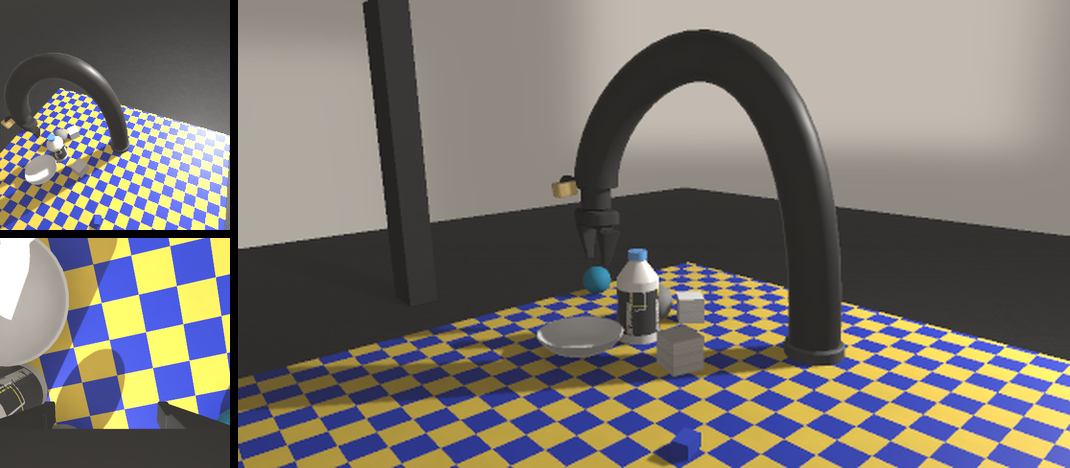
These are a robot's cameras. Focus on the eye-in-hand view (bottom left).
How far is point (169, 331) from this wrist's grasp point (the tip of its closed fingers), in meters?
0.136

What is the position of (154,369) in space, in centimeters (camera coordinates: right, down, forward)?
(4.6, 1.9, 23.2)

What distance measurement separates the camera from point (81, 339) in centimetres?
22.7

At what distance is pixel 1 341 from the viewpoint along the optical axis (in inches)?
8.56

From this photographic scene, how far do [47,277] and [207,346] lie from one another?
19.1 cm

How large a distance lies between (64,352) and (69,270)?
0.091m

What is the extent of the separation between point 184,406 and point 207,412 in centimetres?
2.8

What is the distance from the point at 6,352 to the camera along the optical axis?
0.212 metres

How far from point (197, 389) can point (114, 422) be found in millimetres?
105

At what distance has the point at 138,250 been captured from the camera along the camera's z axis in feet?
0.705

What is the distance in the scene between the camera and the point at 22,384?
0.605ft

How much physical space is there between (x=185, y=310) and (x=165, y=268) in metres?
0.051

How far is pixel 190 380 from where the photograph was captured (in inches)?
9.19

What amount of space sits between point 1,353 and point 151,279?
0.597ft

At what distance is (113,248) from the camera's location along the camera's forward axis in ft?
0.703

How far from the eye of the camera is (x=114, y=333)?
0.742ft

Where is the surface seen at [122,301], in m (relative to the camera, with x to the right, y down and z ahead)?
(0.008, -0.057, 0.222)

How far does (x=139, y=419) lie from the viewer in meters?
0.239

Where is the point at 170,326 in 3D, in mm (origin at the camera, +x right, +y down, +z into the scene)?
(62, -29, 226)
